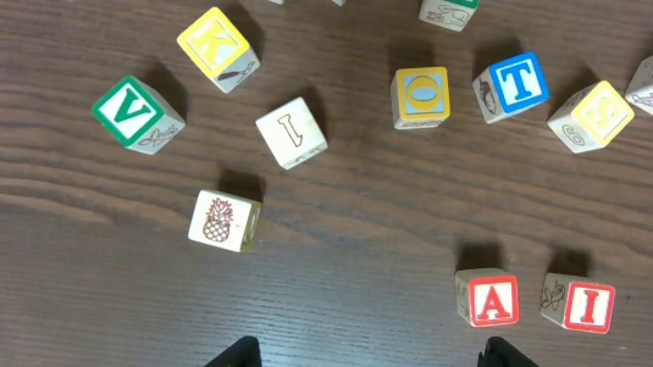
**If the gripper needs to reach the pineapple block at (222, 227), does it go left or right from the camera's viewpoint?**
left

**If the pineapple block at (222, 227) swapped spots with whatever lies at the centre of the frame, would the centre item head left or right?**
left

